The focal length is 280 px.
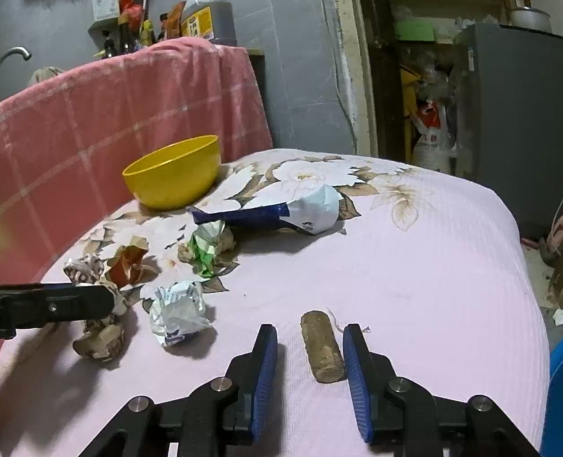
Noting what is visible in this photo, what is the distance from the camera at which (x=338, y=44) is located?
54.8 centimetres

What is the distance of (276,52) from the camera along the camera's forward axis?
2.027 feet

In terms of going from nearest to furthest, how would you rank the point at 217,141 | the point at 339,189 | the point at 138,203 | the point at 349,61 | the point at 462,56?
the point at 339,189 → the point at 217,141 → the point at 138,203 → the point at 349,61 → the point at 462,56

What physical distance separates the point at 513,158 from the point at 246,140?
905 mm

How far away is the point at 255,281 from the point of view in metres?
0.177

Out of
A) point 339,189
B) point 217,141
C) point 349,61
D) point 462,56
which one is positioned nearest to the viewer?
point 339,189

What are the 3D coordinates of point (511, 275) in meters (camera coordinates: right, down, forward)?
(0.131, 0.023, 0.117)

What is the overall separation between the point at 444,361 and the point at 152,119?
48.4 cm

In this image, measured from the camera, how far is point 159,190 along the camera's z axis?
305 mm

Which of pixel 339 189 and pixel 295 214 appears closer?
pixel 295 214

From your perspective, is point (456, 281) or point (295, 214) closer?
point (456, 281)

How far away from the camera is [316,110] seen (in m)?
0.661

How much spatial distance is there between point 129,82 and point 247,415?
0.462m

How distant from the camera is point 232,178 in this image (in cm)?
33.9

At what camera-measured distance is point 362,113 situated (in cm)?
61.9

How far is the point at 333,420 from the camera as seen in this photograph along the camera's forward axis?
3.30 inches

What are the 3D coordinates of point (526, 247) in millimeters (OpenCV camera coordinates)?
(984, 44, 794)

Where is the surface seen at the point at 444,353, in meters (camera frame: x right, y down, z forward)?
(0.069, 0.052, 0.094)

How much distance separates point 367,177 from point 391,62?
129.4cm

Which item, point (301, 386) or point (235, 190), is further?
point (235, 190)

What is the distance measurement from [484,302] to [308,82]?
663 millimetres

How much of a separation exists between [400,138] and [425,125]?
0.168 m

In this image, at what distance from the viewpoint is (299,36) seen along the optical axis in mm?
572
